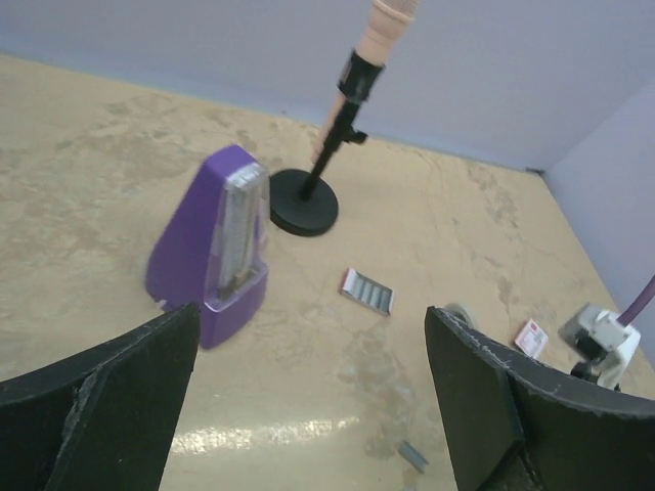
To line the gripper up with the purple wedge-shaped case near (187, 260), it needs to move 0.118 m to the left.
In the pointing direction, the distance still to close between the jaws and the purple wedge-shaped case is 0.144 m.
